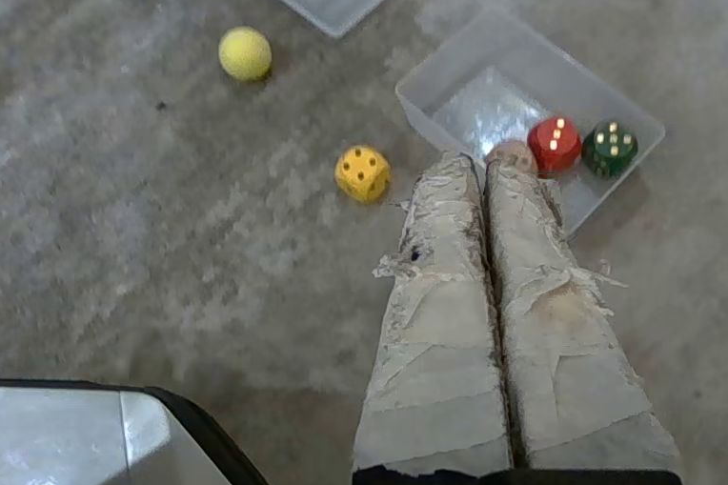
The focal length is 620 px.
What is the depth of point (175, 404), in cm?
43.6
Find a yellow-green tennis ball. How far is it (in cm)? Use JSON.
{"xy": [245, 51], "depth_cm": 77.7}
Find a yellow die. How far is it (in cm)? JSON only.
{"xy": [363, 171], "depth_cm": 70.6}
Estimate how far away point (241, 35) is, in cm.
78.2
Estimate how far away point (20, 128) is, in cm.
81.3
